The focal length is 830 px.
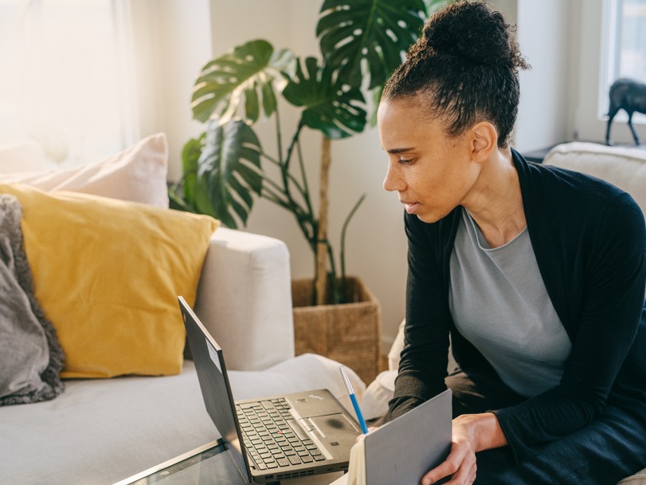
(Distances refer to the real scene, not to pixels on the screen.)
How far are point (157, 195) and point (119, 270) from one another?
277 mm

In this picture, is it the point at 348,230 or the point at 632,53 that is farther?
the point at 348,230

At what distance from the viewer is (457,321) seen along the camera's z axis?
1.40 m

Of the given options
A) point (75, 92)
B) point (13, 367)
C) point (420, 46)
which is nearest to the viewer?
point (420, 46)

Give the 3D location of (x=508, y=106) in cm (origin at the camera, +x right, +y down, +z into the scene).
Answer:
(27, -20, 122)

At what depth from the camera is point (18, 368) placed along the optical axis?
164 centimetres

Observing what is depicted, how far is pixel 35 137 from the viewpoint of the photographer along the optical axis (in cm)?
271

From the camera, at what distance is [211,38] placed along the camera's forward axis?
2.65 metres

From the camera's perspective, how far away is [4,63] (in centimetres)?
261

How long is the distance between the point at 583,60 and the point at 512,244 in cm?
136

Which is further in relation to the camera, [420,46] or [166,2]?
[166,2]

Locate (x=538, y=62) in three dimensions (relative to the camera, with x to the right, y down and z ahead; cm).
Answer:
(63, -52, 238)

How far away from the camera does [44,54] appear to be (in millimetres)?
2698

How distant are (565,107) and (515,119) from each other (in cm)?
135

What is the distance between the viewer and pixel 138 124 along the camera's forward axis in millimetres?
2937

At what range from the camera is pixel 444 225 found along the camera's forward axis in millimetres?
1366

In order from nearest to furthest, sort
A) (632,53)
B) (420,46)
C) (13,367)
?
(420,46) < (13,367) < (632,53)

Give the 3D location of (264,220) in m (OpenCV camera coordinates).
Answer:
(-0.21, -0.08, 2.90)

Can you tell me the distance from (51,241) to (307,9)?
1351 millimetres

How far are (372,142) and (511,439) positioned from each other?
1629 mm

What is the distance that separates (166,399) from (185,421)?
0.09 meters

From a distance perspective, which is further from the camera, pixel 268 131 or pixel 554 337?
pixel 268 131

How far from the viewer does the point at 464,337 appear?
1.42 meters
